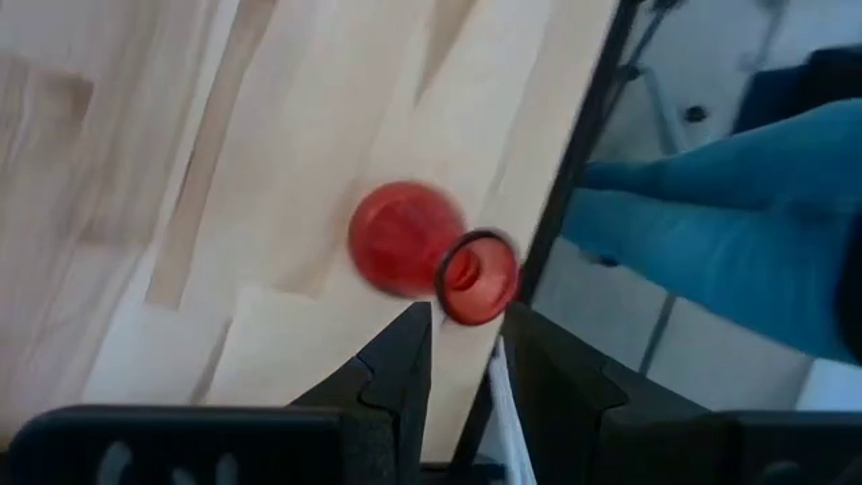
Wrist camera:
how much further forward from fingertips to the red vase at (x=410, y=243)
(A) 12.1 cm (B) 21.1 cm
A
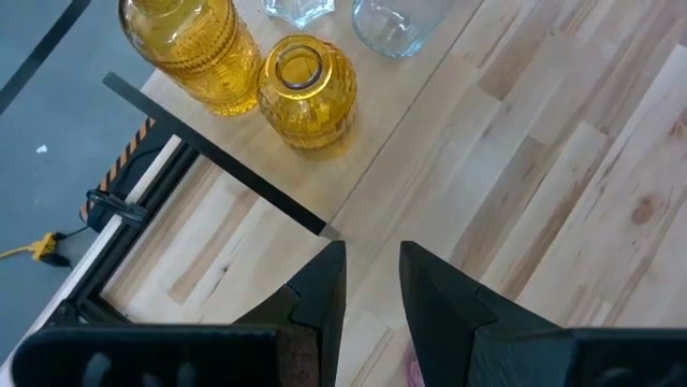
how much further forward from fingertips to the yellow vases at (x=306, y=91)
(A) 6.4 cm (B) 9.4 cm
B
